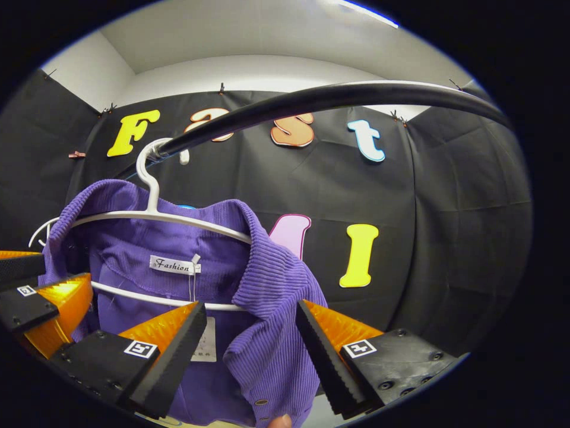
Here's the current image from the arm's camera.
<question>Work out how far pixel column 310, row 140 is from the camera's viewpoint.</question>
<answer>750 millimeters.</answer>
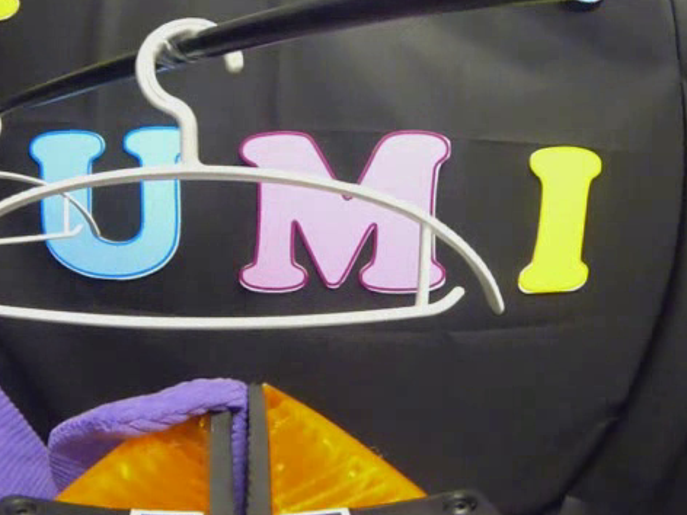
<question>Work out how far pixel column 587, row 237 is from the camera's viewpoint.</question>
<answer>816 millimeters.</answer>
